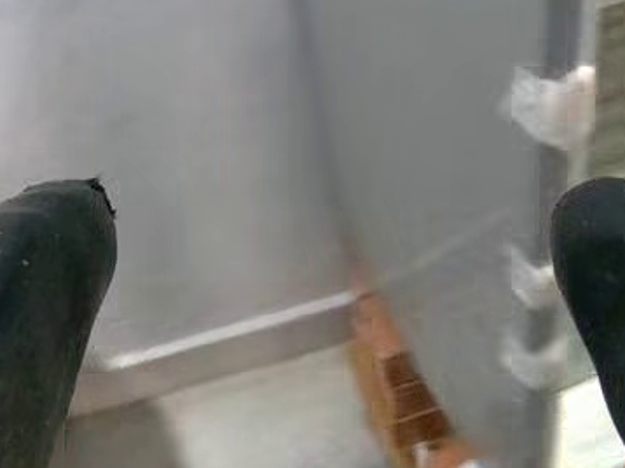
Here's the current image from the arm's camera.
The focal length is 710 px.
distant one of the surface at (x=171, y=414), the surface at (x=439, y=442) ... the surface at (x=171, y=414)
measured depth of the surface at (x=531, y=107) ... 36.7cm
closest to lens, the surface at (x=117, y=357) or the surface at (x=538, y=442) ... the surface at (x=538, y=442)
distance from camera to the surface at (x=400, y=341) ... 84.6cm
